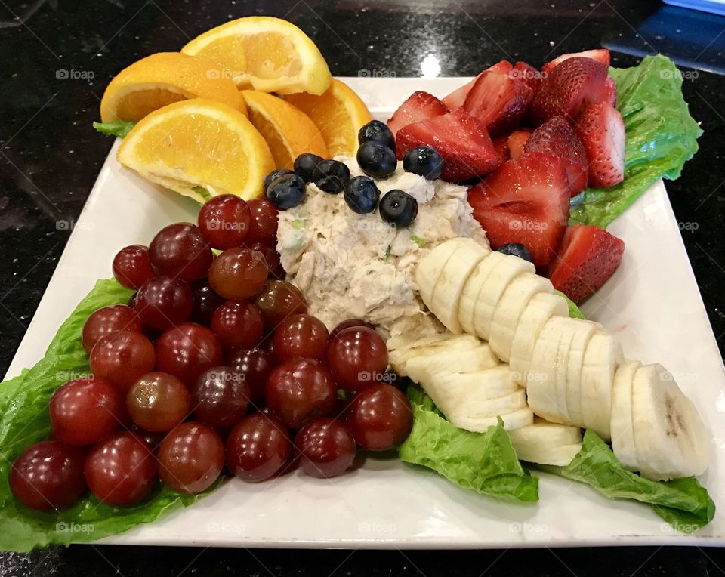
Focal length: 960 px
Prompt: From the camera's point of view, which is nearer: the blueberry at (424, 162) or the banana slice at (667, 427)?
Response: The banana slice.

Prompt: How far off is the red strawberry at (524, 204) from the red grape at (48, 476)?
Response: 19.0cm.

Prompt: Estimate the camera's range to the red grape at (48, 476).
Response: 27.9cm.

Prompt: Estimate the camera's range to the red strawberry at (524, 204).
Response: 35.6cm.

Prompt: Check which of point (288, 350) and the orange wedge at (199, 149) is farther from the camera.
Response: The orange wedge at (199, 149).

